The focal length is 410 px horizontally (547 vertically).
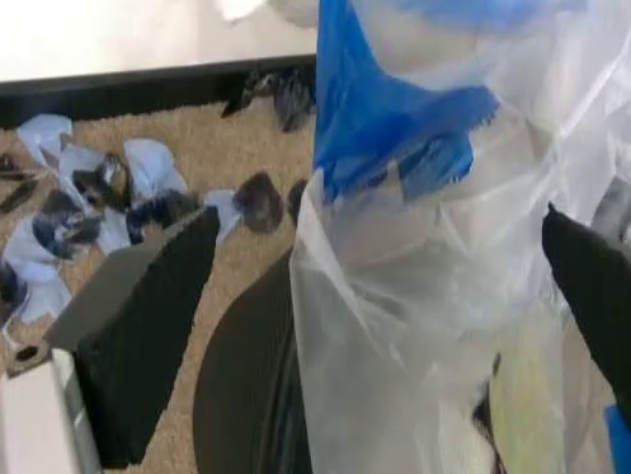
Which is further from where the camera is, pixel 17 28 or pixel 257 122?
pixel 257 122

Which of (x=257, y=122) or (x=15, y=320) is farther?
(x=257, y=122)

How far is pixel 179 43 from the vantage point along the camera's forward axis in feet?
1.487

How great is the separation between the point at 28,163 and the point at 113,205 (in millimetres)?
82

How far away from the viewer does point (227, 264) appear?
476 millimetres

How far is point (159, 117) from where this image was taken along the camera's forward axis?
496 mm

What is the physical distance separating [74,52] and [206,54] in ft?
0.425

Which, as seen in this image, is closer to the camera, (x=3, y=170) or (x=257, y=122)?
(x=3, y=170)

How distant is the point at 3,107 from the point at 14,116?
10 mm

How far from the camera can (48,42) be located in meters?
0.399

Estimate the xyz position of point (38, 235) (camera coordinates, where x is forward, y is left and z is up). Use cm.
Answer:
(41.7, 26.7, 0.1)

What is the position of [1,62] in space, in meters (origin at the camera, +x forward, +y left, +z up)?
(0.398, 0.290, 0.122)

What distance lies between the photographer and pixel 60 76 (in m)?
0.429

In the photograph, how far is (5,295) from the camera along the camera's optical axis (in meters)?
0.399

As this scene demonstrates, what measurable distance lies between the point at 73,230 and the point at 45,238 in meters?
0.024

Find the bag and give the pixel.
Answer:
(474,231)

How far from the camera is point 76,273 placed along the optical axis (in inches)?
16.62

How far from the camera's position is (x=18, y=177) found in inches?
16.62
